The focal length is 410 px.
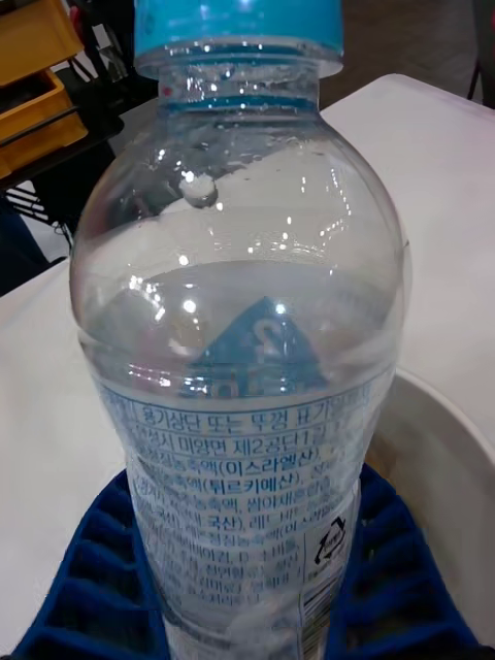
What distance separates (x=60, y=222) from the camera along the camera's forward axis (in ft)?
3.93

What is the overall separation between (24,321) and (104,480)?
32.3 cm

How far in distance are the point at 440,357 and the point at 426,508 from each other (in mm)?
266

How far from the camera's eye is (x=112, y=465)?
1.623ft

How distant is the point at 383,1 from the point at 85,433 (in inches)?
130.32

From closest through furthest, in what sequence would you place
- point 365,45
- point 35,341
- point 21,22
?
point 35,341 → point 21,22 → point 365,45

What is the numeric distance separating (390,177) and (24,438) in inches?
27.33

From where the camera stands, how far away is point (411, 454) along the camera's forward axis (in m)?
0.29

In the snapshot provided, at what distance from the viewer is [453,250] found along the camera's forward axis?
58.3cm

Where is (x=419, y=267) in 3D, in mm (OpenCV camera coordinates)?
(253, -94, 581)

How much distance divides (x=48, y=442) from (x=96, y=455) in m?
0.07

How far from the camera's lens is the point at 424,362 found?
504 mm

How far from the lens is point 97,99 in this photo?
0.99 m

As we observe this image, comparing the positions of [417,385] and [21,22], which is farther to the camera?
[21,22]

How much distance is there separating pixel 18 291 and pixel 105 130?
1.736 ft

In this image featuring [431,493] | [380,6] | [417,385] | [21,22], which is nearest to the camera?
[417,385]

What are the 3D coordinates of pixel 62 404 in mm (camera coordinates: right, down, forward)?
(-250, 99, 558)

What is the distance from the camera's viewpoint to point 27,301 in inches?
26.84

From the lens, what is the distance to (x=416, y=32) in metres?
2.28

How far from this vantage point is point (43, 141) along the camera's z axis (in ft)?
3.08

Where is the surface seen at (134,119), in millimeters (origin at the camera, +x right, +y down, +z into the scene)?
(-296, -584, 1096)

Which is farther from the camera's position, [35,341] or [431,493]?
[35,341]

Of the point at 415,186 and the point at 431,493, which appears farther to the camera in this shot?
the point at 415,186
